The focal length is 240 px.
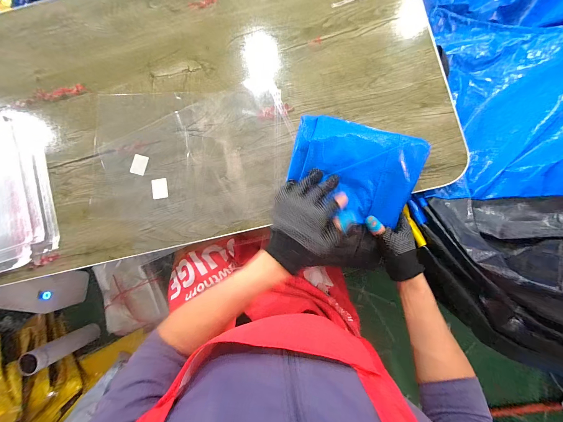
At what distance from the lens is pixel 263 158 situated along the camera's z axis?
471 mm

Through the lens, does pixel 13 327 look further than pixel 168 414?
Yes

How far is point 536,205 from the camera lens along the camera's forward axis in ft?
1.461

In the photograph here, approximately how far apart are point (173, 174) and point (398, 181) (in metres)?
0.416

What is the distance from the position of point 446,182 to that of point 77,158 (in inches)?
28.36

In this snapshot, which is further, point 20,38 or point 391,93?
point 20,38

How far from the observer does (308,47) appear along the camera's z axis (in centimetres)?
48.0

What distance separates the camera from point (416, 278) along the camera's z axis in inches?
15.46

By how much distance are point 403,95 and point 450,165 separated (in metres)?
0.159

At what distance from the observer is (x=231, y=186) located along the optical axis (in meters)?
0.474

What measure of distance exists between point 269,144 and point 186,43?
28.5cm

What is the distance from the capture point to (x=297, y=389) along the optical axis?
0.731 feet

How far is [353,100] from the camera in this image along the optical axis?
1.543 feet

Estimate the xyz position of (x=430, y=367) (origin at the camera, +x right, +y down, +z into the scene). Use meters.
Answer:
(0.221, 0.233, 0.361)

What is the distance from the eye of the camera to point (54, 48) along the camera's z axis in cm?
54.3

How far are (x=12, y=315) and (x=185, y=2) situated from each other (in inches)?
41.68

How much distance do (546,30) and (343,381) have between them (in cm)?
84.4

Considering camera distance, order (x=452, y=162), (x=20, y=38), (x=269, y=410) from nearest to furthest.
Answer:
(x=269, y=410), (x=452, y=162), (x=20, y=38)

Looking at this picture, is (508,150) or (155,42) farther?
(155,42)

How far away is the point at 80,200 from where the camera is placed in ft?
1.587

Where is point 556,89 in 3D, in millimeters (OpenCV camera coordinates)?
(552, -244, 487)

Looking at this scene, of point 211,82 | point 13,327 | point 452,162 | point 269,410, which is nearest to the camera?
point 269,410

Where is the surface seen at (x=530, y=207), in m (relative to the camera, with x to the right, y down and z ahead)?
(0.459, -0.007, 0.447)
